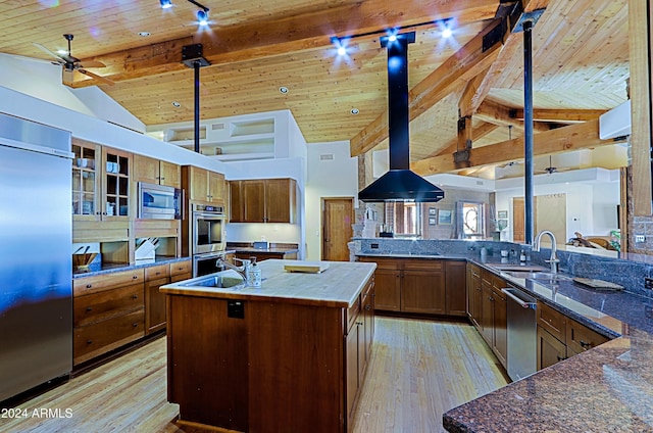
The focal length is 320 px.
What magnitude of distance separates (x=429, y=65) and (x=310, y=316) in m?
4.66

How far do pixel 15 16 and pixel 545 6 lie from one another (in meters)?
5.60

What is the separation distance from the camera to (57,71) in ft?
17.4

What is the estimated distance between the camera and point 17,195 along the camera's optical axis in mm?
2381

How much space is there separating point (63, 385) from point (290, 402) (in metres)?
2.15

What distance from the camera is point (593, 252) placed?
8.73 feet

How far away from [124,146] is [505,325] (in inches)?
173

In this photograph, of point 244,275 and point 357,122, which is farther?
point 357,122

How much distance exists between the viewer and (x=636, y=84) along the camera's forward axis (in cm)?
163

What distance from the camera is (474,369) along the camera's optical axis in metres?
2.92

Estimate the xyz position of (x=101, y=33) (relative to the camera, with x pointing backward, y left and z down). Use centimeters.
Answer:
(-420, 300, -244)

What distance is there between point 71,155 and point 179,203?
180 cm

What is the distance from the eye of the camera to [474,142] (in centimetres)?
952

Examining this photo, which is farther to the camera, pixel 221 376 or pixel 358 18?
pixel 358 18

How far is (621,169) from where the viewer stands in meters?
4.89

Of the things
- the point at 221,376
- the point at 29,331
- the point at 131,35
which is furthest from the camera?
the point at 131,35

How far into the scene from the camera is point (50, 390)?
2.57 m

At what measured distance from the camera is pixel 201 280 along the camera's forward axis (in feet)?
8.21

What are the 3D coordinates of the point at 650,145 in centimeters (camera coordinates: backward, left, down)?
(-154, -158, -35)

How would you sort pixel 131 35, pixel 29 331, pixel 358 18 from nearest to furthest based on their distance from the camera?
1. pixel 29 331
2. pixel 358 18
3. pixel 131 35

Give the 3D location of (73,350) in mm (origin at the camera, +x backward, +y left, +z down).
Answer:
(-2797, 2240, 1190)

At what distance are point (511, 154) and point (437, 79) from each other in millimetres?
2233

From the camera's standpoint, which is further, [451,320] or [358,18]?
[451,320]
